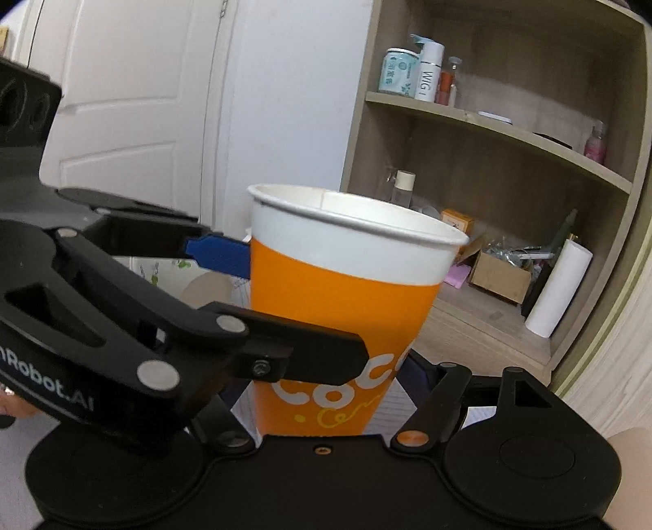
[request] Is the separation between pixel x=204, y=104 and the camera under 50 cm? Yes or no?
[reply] no
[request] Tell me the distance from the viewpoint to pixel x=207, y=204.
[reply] roughly 131.4 cm
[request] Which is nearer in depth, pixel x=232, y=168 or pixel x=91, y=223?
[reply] pixel x=91, y=223
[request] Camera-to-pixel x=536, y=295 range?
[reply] roughly 47.9 cm
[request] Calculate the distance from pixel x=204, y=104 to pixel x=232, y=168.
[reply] roughly 33.2 cm
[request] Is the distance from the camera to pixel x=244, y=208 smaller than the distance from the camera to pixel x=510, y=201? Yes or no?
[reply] no
